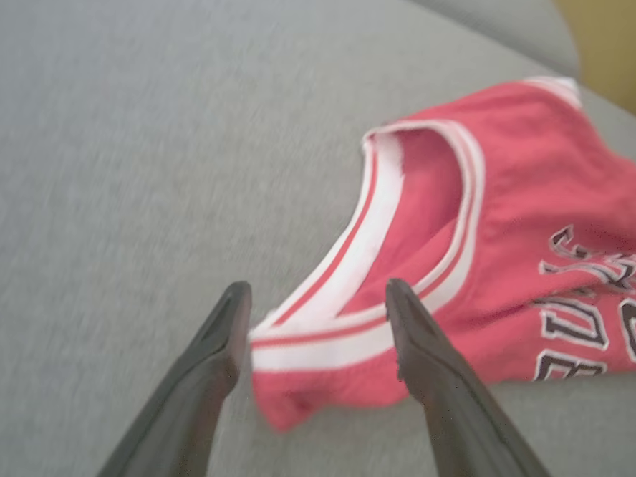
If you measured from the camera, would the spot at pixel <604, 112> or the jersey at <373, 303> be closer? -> the jersey at <373, 303>
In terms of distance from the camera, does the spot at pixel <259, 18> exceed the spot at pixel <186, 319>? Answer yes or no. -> yes
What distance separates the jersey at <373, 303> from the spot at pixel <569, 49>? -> approx. 74.5 cm
